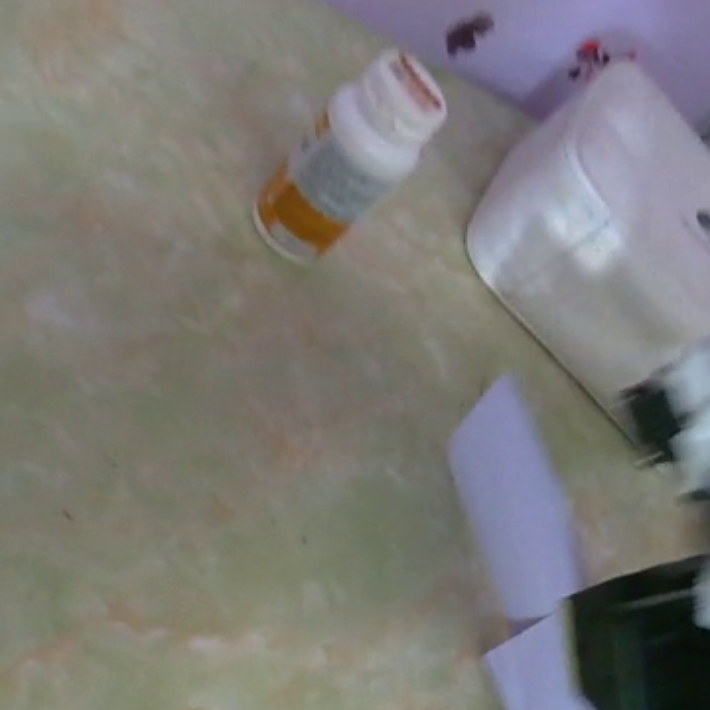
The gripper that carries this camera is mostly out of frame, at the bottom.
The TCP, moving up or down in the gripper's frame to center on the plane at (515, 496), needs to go 12 centimeters down.
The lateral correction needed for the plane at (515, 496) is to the right.
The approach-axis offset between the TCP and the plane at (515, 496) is 24 centimeters.
